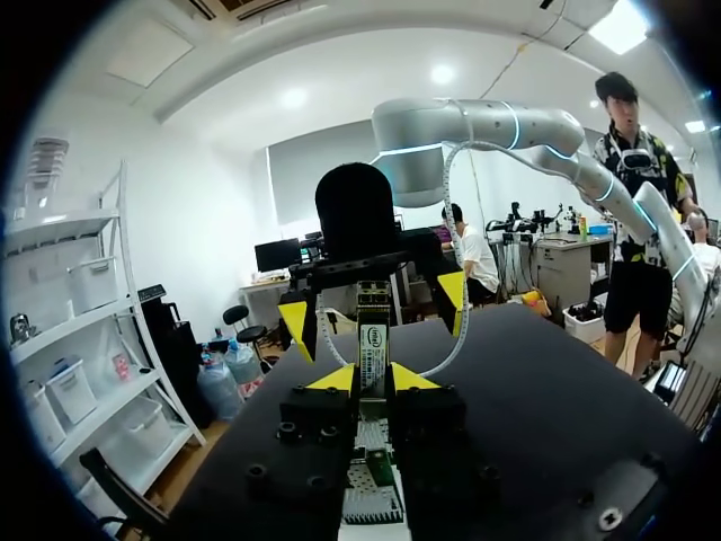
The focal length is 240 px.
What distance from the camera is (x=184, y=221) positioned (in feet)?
5.408

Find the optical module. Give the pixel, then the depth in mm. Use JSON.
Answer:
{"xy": [373, 344], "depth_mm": 120}

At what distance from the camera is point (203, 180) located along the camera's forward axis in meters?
1.909

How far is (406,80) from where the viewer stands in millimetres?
1853

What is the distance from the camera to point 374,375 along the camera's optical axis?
11.6 centimetres

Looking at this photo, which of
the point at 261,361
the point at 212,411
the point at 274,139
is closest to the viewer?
the point at 212,411

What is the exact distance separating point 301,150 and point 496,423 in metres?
3.354

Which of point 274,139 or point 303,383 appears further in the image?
point 274,139

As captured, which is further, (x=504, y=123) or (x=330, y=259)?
(x=504, y=123)

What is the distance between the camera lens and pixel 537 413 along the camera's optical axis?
22.7 centimetres

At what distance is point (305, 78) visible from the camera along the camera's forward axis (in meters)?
1.584

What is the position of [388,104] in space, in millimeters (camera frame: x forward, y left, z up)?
(271, -23, 242)

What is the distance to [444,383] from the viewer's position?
1.190 ft

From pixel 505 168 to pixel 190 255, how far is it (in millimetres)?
3868

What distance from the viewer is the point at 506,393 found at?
29.2cm

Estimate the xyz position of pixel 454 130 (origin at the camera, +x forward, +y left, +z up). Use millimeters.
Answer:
(286, -121, 213)

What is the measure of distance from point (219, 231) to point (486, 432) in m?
2.757

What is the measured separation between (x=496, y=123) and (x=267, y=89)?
2.336m
